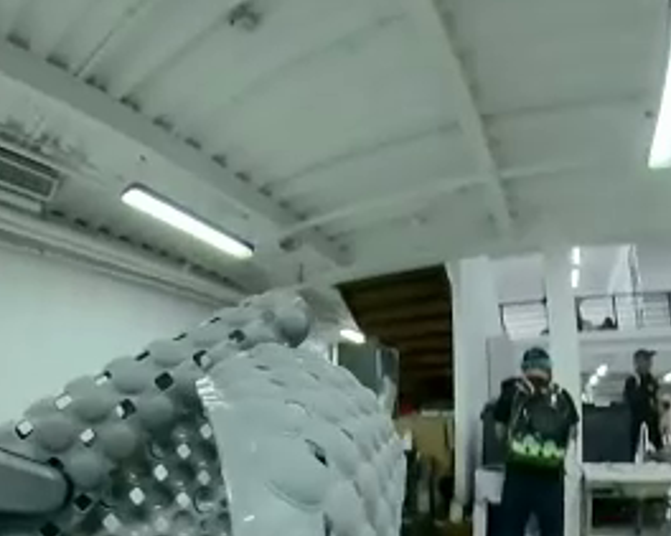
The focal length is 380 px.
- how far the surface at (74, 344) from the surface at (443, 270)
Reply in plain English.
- A straight line from the surface at (74, 344) to the surface at (443, 270) would be 3.549 metres long.
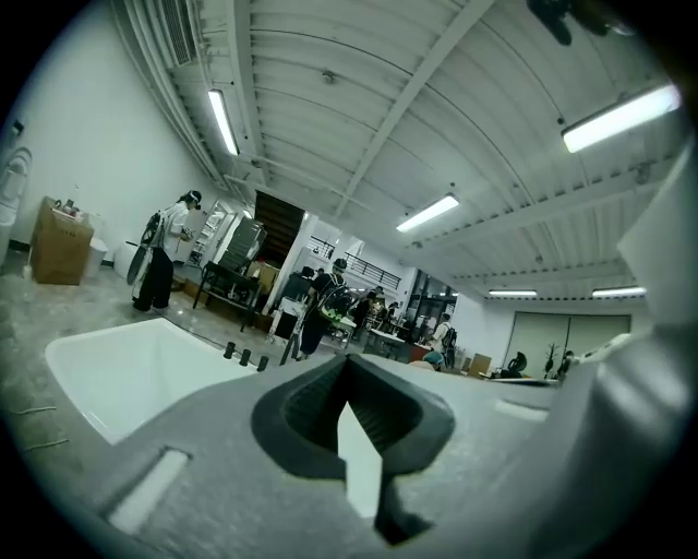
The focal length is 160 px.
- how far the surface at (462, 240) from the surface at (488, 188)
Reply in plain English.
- A straight line from the surface at (462, 240) to the surface at (488, 188) would be 0.993 metres long.
